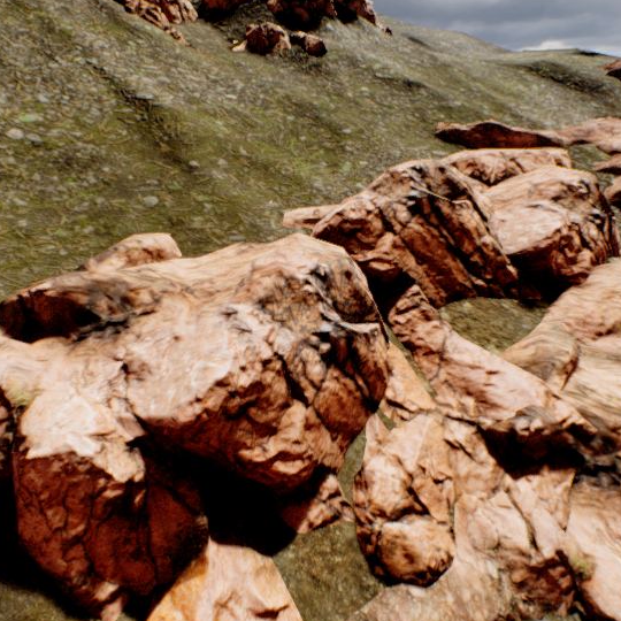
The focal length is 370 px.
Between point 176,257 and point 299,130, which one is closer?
point 176,257

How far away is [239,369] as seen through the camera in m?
15.7

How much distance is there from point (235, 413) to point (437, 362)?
14695mm

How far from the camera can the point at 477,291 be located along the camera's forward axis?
30.0 m

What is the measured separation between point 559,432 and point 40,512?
24791 millimetres

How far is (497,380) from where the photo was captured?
899 inches

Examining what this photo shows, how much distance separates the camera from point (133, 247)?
24169 millimetres

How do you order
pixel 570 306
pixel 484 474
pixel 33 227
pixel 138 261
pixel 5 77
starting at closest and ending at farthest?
1. pixel 484 474
2. pixel 138 261
3. pixel 33 227
4. pixel 570 306
5. pixel 5 77

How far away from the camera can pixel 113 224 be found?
1110 inches

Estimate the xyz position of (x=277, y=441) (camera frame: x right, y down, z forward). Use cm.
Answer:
(-152, 595, 1645)

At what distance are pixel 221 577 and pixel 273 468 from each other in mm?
4616

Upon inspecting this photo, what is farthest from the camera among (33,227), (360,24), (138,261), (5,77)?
(360,24)

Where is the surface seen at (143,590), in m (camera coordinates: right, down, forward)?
(-6.78, 11.32, 14.26)

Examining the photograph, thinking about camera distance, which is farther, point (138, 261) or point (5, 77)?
point (5, 77)

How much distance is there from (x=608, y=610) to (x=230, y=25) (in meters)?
80.0

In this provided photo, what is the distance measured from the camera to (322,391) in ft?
58.9

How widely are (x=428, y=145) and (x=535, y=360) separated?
34852 millimetres

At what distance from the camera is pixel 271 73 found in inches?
2149

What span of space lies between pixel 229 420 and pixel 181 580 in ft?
21.9

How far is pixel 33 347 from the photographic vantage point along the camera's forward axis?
19.0m

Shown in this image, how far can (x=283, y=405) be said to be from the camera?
17.1 metres

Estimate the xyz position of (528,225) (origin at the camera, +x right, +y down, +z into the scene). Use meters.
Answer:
(18.84, -7.27, 32.77)
